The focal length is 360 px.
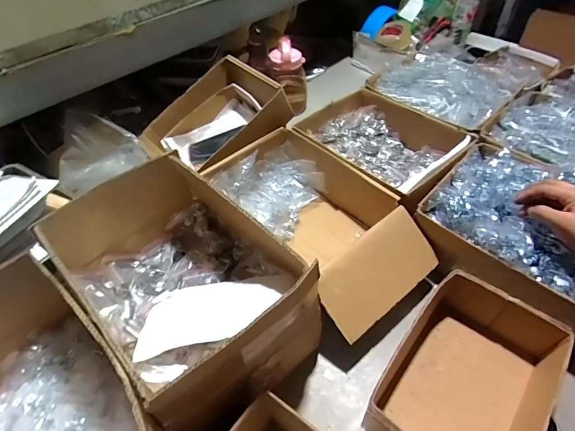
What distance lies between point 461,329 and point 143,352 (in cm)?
47.6

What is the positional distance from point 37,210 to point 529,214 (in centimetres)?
76.3

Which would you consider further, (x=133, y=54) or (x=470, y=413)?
(x=133, y=54)

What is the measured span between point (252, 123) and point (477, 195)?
1.543 ft

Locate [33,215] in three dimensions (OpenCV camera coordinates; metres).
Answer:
(-0.388, 0.000, 0.554)

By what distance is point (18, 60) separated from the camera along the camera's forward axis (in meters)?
0.590

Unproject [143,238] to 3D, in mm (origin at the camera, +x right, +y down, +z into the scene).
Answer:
(-252, 41, 638)

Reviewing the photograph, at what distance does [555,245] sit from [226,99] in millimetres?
732

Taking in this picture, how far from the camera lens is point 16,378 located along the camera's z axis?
0.522m

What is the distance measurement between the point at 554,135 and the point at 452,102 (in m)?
0.225

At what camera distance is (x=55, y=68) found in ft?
2.472

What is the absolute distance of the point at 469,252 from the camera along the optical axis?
1.930 feet

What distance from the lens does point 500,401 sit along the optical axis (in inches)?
19.79

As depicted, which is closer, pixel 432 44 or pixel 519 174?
pixel 519 174

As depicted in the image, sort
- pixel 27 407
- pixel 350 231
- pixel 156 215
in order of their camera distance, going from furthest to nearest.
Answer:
pixel 350 231 → pixel 156 215 → pixel 27 407

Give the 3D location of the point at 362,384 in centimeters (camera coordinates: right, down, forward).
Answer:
(11.6, 26.0, 55.7)

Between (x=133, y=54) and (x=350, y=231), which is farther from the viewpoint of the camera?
(x=133, y=54)

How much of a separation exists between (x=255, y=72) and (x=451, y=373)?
0.688m

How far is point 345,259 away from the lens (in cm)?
56.1

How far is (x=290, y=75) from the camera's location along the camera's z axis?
1.012 meters

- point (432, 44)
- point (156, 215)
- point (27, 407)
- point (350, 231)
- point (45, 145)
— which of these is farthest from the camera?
point (432, 44)

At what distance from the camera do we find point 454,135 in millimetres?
802

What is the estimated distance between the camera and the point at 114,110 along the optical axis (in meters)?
0.874
